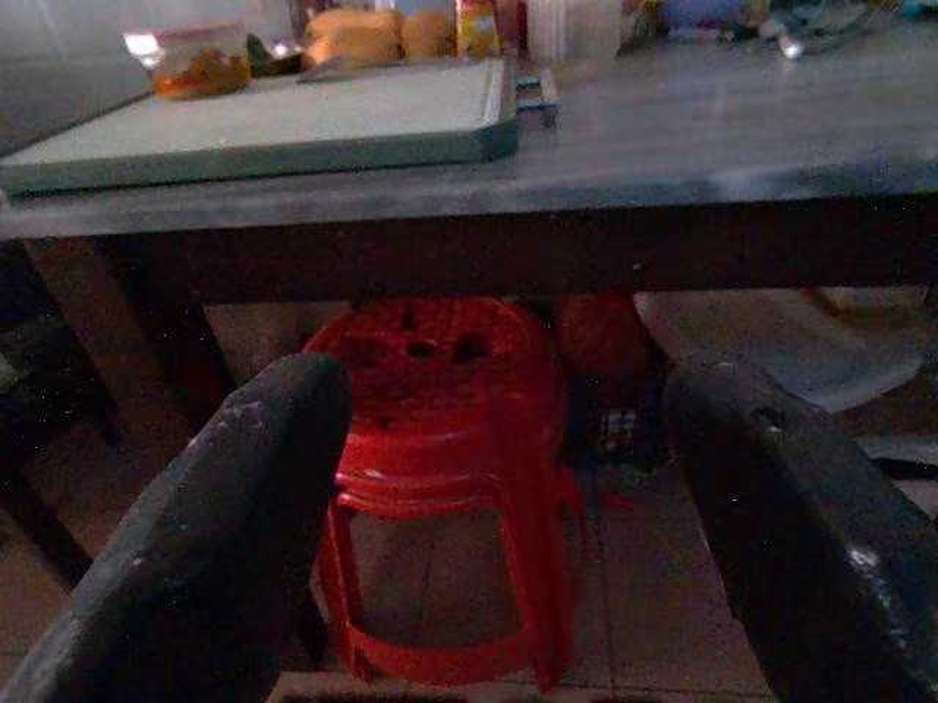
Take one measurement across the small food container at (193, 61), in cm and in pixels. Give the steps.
Actual size ≈ 9.1 cm
Endpoints: (145, 66), (246, 57)
Apparent size = √((246 − 145)² + (66 − 57)²) = 101 px
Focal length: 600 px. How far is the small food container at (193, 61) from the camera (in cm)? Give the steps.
Depth = focal length × actual size / apparent size = 600 × 9.1 / 101 = 54.1 cm
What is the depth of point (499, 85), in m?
0.51
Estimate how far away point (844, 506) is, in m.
0.06
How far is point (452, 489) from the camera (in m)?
0.62
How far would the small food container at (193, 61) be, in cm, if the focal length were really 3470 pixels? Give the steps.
Depth = focal length × actual size / apparent size = 3470 × 9.1 / 101 = 312.6 cm
